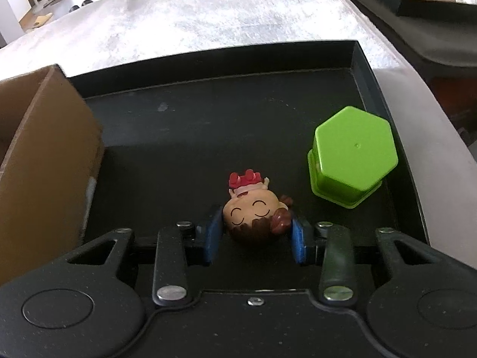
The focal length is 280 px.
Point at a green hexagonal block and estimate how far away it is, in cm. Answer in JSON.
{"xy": [352, 156], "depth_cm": 14.6}
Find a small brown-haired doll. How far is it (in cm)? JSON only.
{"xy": [255, 217], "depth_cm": 12.1}
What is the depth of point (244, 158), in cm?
20.9
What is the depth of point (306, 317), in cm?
5.0
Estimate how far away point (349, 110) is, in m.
0.159
